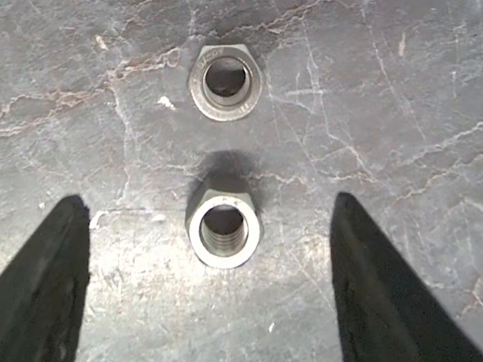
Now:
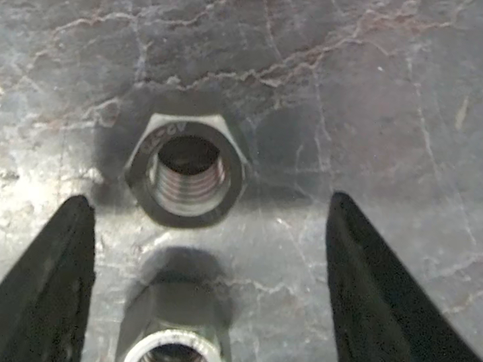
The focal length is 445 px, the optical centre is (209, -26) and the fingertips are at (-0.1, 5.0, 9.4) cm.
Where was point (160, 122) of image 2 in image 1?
[206, 51]
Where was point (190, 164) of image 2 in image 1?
[227, 90]
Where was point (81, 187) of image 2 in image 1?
[156, 110]
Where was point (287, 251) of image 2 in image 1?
[296, 150]
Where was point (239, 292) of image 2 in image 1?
[265, 184]
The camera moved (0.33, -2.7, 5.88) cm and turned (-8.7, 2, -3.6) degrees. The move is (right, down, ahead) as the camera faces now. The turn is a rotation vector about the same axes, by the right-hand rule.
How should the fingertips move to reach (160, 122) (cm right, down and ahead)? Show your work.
Match in image 1: (206, 51)
Lens distortion: small
Corrected for the turn = (206, 51) rotated by (8.7, -2, 3.6) degrees = (188, -18)
Parallax in y = -18 - 122 = -140 px
Pixels from centre = -18 - (-26) = 8 px
Depth = (focal length * move down - pixels from centre * move ahead) / parallax = (445 * (-2.7) - 8 * 5.88) / (-140) = (-1201.5 - 47.04) / (-140) = -1248.54 / (-140) = 8.9 cm
Right of the camera ~ -1.0 cm
Down from the camera ~ 2.8 cm
Offset = (right, down, depth) - fingertips = (-1.0, 2.8, 8.9) - (-0.1, 5.0, 9.4) = (-0.9, -2.2, -0.5) cm
Between the fingers? no
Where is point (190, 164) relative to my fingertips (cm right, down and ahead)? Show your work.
Match in image 1: (227, 90)
Lens distortion: small
Corrected for the turn = (227, 90) rotated by (8.7, -2, 3.6) degrees = (206, 20)
Parallax in y = 20 - 164 = -144 px
Pixels from centre = 20 - (-26) = 46 px
Depth = (focal length * move down - pixels from centre * move ahead) / parallax = (445 * (-2.7) - 46 * 5.88) / (-144) = (-1201.5 - 270.48) / (-144) = -1471.98 / (-144) = 10.2 cm
Right of the camera ~ -0.4 cm
Down from the camera ~ 4.1 cm
Offset = (right, down, depth) - fingertips = (-0.4, 4.1, 10.2) - (-0.1, 5.0, 9.4) = (-0.3, -0.9, 0.8) cm
Between the fingers? maybe
